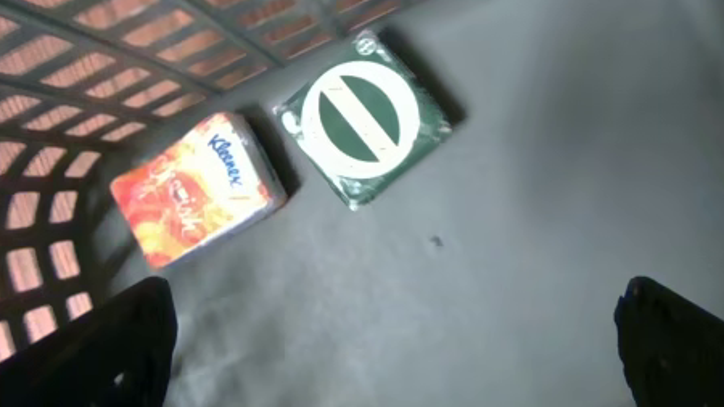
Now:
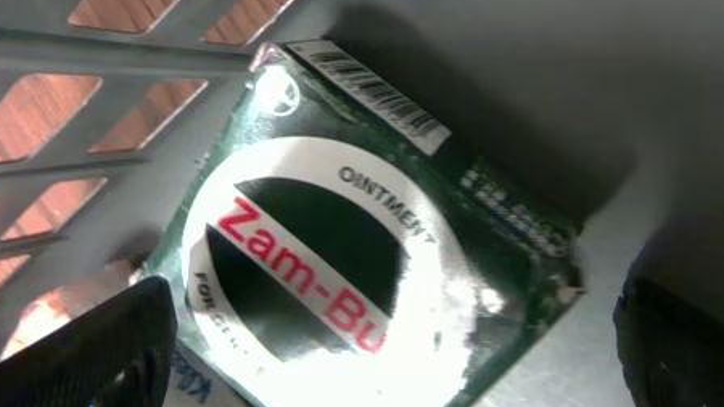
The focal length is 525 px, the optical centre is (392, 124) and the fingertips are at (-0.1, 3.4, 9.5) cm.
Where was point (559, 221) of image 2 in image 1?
[446, 116]
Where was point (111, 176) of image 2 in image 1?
[268, 68]
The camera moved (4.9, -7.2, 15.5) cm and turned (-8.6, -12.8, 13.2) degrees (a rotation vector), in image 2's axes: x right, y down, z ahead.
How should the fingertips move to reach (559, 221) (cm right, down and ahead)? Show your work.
Same point in image 1: (446, 116)
Lens distortion: small
With the camera's turn undone = (446, 116) rotated by (8.6, 12.8, -13.2) degrees = (557, 7)
Parallax in y = 7 - 221 = -214 px
Pixels from centre = 7 - 124 = -117 px
Depth = (focal length * move down - pixels from centre * move ahead) / parallax = (525 * (-7.2) - (-117) * 15.5) / (-214) = (-3780 - (-1813.5)) / (-214) = -1966.5 / (-214) = 9.2 cm
Right of the camera = (x - centre x) * depth / focal length = (559 - 392) * 9.2 / 525 = 2.9 cm
Down from the camera = (y - centre y) * depth / focal length = (221 - 124) * 9.2 / 525 = 1.7 cm
Offset = (right, down, depth) - fingertips = (2.9, 1.7, 9.2) - (-0.1, 3.4, 9.5) = (3.0, -1.7, -0.3) cm
If I closed now, would that point be between the fingertips? maybe
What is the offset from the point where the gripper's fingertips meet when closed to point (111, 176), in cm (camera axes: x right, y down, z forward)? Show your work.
Same point in image 1: (268, 68)
Lens distortion: small
With the camera's turn undone = (268, 68) rotated by (8.6, 12.8, -13.2) degrees = (367, 6)
Parallax in x = 367 - 111 = 256 px
Pixels from centre = 367 - 392 = -25 px
Depth = (focal length * move right - pixels from centre * move ahead) / parallax = (525 * 4.9 - (-25) * 15.5) / 256 = (2572.5 - (-387.5)) / 256 = 2960 / 256 = 11.6 cm
Right of the camera = (x - centre x) * depth / focal length = (111 - 392) * 11.6 / 525 = -6.2 cm
Down from the camera = (y - centre y) * depth / focal length = (176 - 124) * 11.6 / 525 = 1.1 cm
Offset = (right, down, depth) - fingertips = (-6.2, 1.1, 11.6) - (-0.1, 3.4, 9.5) = (-6.1, -2.3, 2.1) cm
If I closed now, would that point be between the fingertips? no
